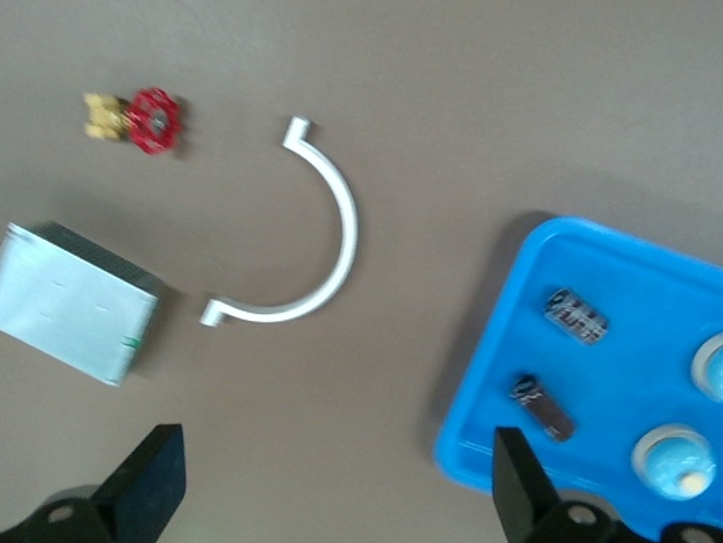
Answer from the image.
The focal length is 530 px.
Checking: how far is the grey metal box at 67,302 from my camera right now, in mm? 452 mm from the camera.
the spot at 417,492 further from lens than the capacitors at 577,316 Yes.
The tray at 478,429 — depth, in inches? About 19.8 in from the camera.
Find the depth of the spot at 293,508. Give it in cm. Somewhere near 54.0 cm.
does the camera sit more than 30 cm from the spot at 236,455 Yes.
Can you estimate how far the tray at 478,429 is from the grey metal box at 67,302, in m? The distance is about 0.388 m.
